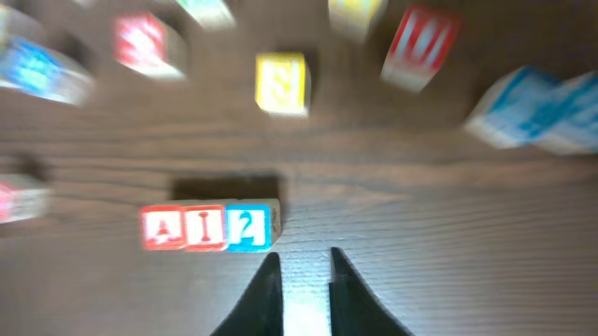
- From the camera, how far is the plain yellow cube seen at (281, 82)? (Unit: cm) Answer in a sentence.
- The depth is 19 cm.
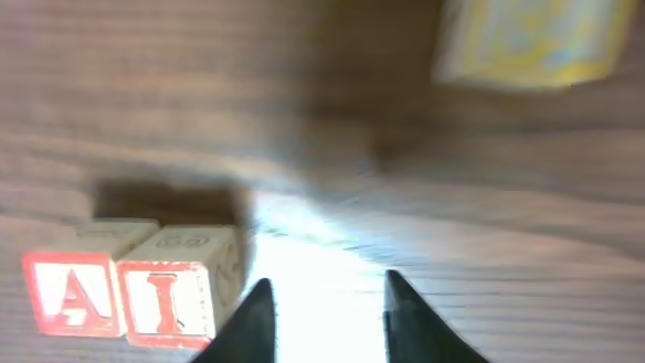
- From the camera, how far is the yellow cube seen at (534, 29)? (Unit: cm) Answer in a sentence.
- The depth is 9 cm.
